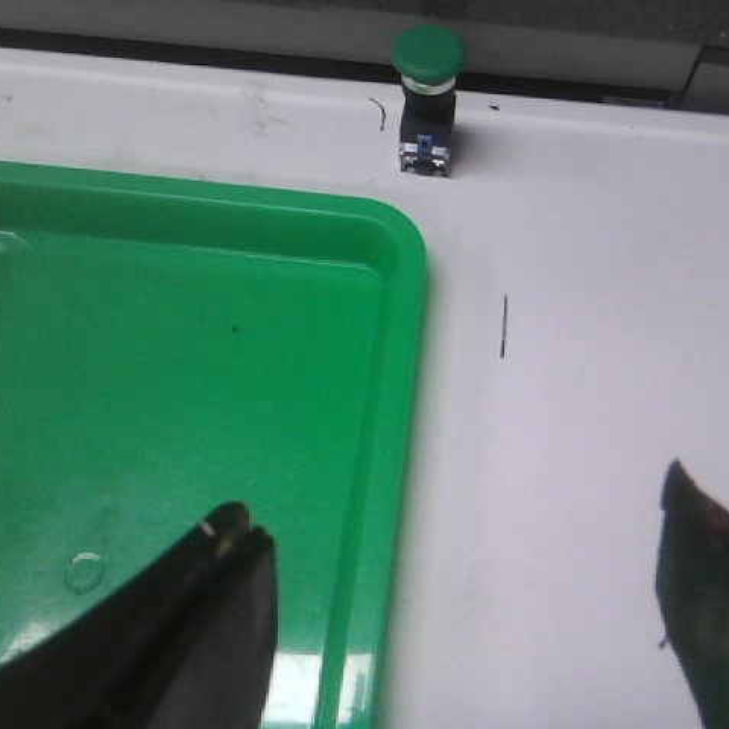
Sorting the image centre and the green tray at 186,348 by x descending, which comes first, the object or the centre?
the centre

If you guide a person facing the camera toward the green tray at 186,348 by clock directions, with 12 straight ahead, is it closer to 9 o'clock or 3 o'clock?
3 o'clock

